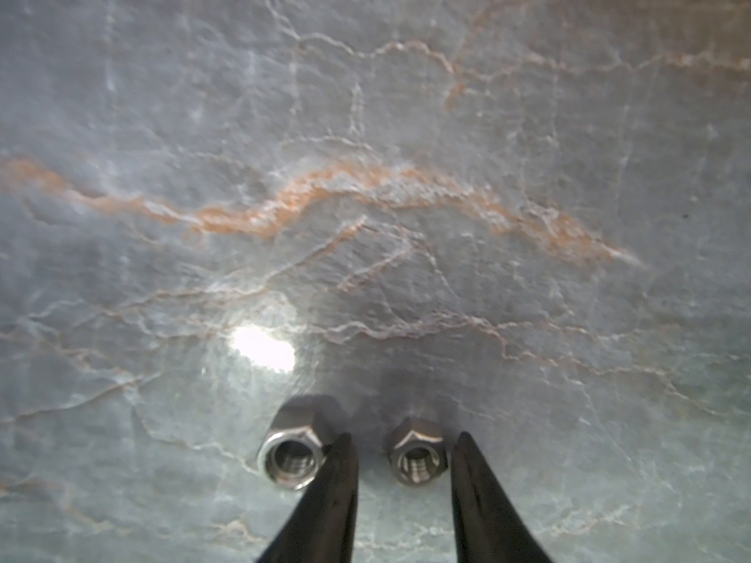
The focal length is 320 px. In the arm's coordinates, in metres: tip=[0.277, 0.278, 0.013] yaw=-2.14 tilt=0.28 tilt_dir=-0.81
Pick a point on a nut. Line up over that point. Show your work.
Nut: pixel (301, 437)
Where the gripper would land: (403, 454)
Gap right in the picture: about -0.028 m
Gap up in the picture: about 0.009 m
Picture right, in the arm's axes = (cos(yaw), sin(yaw)) = (cos(-2.14), sin(-2.14)) = (-0.539, -0.842)
Picture up, in the arm's axes = (-sin(yaw), cos(yaw)) = (0.842, -0.539)
Move = gap right * picture right + gap up * picture up = -0.028 * (-0.539, -0.842) + 0.009 * (0.842, -0.539) = (0.023, 0.019) m
Target = tip + move = (0.277, 0.278) + (0.023, 0.019) = (0.300, 0.297) m
Distance to move = sqrt(0.023^2 + 0.019^2) = 0.030 m
Lined up before moving (within 0.02 m)? 0.030 >= 0.02, so no
